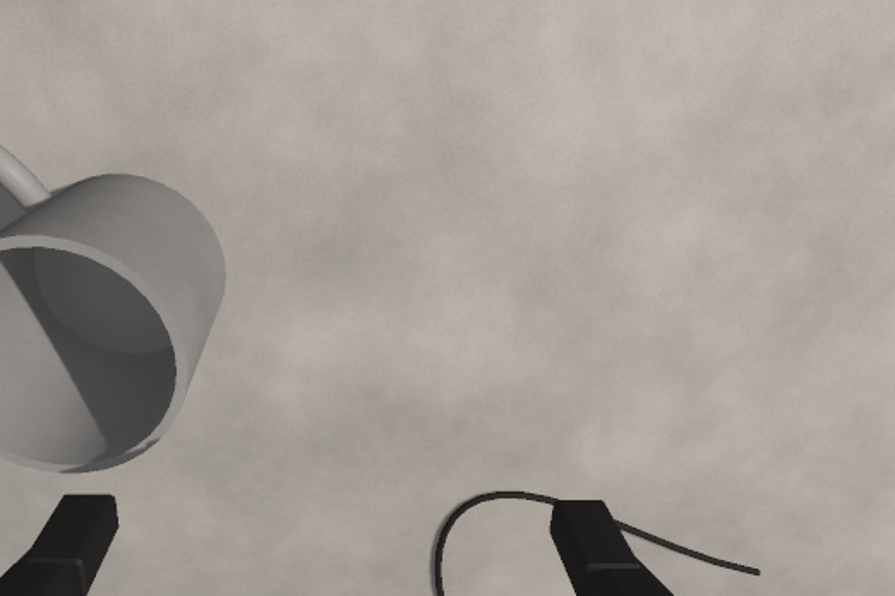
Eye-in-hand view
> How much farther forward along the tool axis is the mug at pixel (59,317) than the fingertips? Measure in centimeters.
14.3 cm
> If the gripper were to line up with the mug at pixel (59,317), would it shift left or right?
left
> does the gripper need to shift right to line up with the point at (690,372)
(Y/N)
Y
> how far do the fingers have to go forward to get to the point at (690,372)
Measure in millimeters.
153 mm
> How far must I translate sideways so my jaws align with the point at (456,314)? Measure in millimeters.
45 mm right
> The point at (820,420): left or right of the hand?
right
